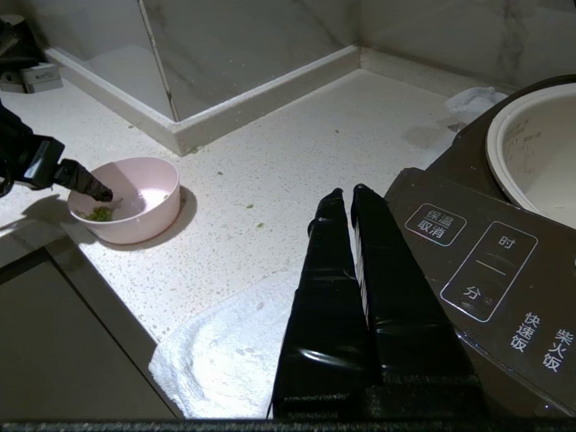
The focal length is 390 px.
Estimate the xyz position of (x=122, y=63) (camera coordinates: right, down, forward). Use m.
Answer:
(-0.248, -0.230, 0.606)

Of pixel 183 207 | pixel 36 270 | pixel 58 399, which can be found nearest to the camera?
pixel 183 207

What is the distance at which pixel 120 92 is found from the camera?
666 millimetres

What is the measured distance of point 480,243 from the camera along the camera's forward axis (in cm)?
15.4

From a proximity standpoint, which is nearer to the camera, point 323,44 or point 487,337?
point 487,337

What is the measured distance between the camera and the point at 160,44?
50.9 cm

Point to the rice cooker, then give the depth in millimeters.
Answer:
(508,269), 143 millimeters

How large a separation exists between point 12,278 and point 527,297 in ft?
1.982

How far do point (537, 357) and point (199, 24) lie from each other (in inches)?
21.74

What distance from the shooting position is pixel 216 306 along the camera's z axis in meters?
0.381

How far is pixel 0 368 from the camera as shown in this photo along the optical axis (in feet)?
1.933

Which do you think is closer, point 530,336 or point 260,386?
point 530,336

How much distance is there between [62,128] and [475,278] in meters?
0.717

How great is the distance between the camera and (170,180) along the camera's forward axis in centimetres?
51.7

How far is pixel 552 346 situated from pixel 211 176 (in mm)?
480

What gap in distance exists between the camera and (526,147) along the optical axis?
31.4 cm

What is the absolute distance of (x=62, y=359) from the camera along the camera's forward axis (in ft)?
2.151

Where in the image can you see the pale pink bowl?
[143,207]

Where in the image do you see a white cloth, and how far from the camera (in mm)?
(226,354), 343 mm

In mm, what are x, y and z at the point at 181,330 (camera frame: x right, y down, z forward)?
(-98, 105, 367)
